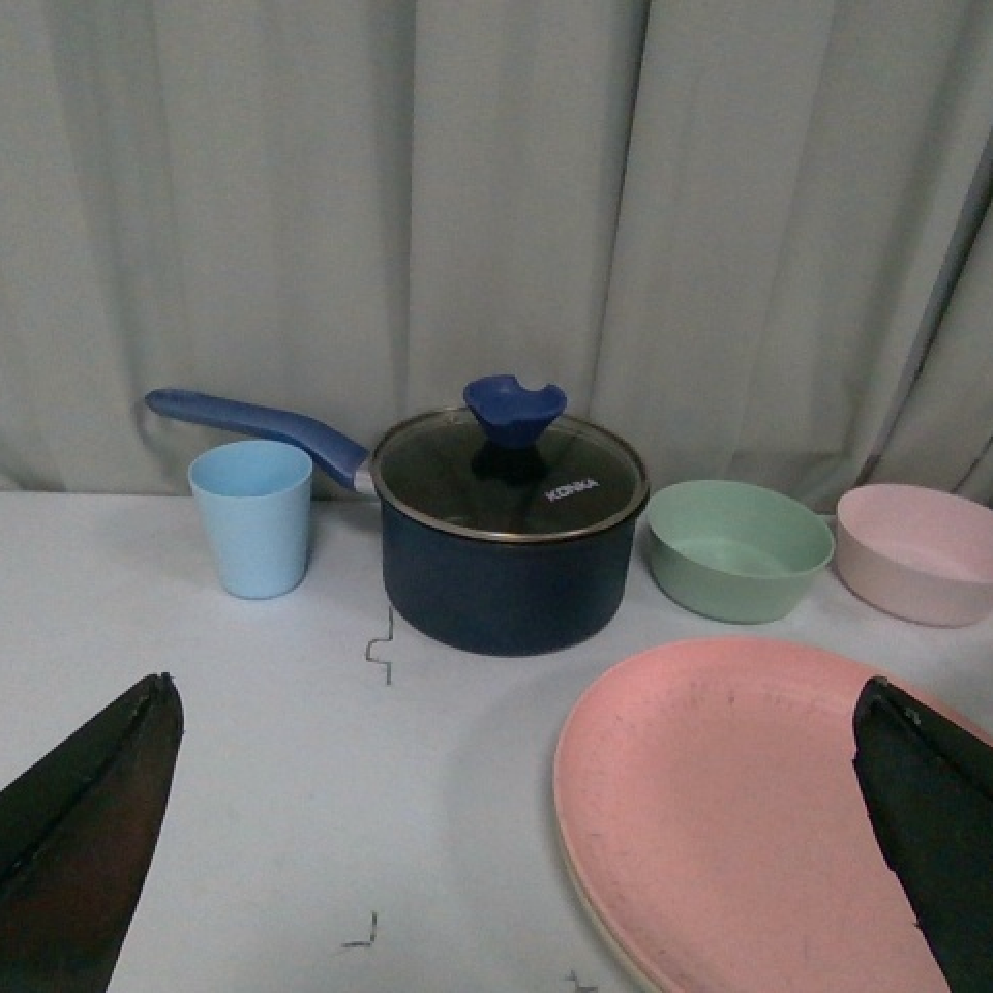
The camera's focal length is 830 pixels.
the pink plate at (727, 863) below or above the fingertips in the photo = below
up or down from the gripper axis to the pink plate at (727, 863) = down
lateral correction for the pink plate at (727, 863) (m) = 0.13 right
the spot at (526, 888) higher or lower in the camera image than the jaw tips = lower
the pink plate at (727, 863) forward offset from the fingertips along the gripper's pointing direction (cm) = 16
